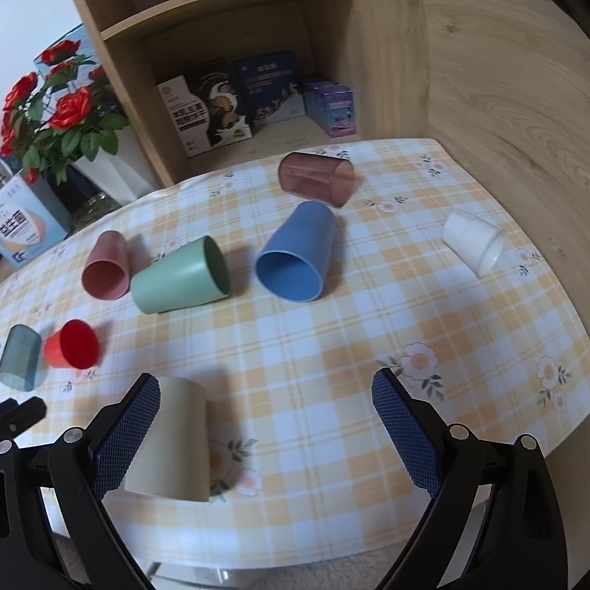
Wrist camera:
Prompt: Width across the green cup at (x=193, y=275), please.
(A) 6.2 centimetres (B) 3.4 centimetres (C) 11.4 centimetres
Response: A

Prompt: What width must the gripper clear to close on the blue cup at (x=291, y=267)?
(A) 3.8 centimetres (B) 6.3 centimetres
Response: B

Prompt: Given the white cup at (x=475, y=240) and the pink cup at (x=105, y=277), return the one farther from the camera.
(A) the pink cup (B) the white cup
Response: A

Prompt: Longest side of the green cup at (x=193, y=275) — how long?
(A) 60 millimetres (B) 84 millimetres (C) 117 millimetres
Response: C

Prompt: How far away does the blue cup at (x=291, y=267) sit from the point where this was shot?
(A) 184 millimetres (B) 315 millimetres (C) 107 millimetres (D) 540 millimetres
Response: B

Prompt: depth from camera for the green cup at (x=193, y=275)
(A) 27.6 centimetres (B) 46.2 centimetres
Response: A

